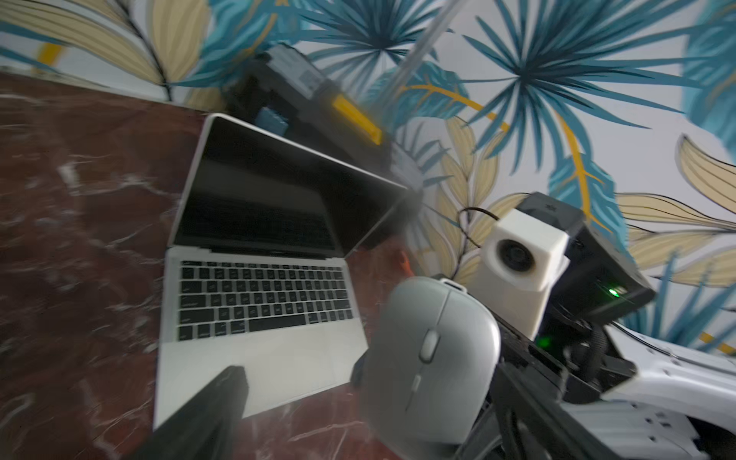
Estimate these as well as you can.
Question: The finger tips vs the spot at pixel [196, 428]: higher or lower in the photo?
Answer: higher

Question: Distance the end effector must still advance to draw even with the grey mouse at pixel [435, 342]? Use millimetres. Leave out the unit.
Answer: 21

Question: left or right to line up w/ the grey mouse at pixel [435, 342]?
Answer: right

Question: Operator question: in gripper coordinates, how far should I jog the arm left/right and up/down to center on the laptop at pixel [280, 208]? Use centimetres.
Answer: 12.6 left; 5.5 down

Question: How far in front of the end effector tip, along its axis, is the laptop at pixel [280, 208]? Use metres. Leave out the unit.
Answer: 0.280

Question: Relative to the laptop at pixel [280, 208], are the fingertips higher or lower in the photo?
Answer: lower

